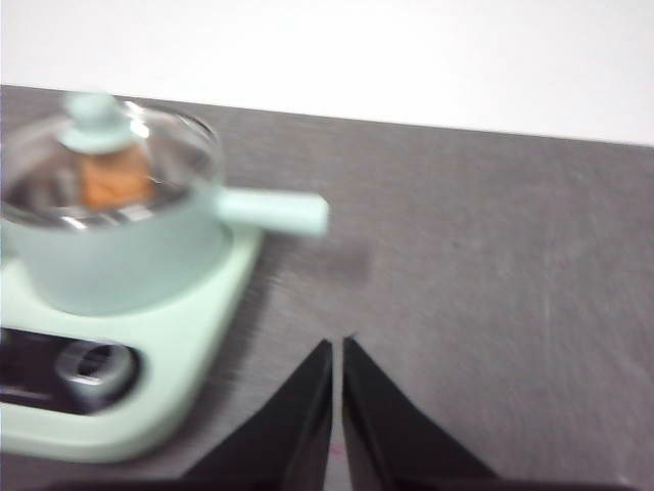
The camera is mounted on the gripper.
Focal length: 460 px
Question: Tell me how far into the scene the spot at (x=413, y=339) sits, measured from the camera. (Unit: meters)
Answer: 0.399 metres

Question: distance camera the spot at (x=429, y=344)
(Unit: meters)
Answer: 0.395 metres

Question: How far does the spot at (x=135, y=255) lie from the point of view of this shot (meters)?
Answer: 0.304 metres

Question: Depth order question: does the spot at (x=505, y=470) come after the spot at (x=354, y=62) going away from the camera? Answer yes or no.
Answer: No

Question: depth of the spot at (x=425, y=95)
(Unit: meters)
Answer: 0.707 metres

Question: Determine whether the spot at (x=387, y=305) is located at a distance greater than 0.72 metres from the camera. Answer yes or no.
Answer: No

